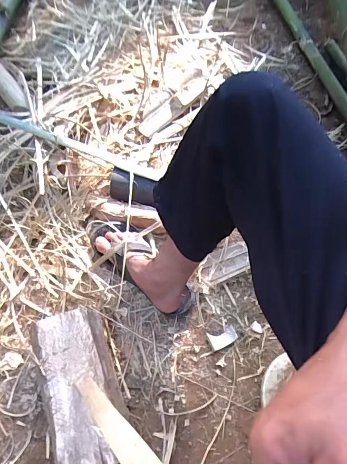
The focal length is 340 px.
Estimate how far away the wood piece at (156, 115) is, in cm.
97.2
